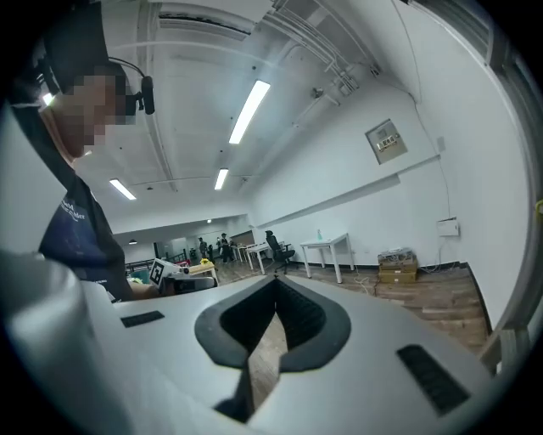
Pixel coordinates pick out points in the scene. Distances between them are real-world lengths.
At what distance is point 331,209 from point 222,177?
9.197 feet

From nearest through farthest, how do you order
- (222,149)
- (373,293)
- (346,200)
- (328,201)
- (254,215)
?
(373,293) < (346,200) < (328,201) < (222,149) < (254,215)

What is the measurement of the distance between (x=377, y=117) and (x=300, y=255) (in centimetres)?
346.3

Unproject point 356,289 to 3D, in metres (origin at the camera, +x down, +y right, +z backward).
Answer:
(1.141, 1.224, -1.569)

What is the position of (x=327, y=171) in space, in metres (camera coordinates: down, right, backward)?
(-0.807, 1.006, -2.285)

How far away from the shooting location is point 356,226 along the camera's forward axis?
2.104 m

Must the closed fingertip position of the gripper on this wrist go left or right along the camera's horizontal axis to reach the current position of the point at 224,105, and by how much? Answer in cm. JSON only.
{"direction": "left", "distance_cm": 91.8}

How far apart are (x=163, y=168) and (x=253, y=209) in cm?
347.5

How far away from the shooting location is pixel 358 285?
1.628m

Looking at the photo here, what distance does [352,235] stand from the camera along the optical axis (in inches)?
86.05

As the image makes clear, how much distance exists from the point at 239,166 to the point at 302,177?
7.036ft

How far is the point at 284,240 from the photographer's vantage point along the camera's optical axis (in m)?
4.009

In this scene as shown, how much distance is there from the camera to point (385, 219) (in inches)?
65.54

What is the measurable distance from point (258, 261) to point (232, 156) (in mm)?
3913

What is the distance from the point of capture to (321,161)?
2.353 meters

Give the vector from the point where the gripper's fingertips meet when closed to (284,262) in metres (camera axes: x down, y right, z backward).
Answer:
(1.511, 0.303, -3.772)

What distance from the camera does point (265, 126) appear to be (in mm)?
2501

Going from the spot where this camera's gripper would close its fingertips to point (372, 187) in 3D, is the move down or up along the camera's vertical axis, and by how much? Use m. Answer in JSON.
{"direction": "up", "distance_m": 0.481}

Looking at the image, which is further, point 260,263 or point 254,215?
point 254,215

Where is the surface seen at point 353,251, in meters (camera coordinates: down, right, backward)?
(0.726, 1.503, -2.194)

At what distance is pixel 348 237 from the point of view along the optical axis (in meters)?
2.260

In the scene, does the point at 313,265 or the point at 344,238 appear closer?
the point at 344,238

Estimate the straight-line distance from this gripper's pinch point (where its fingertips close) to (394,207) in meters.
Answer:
2.317

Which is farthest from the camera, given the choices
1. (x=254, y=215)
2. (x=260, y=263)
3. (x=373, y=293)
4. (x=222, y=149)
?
(x=254, y=215)

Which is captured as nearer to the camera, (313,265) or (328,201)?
(328,201)

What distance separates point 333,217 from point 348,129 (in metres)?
1.674

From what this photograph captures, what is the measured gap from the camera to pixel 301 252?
11.175ft
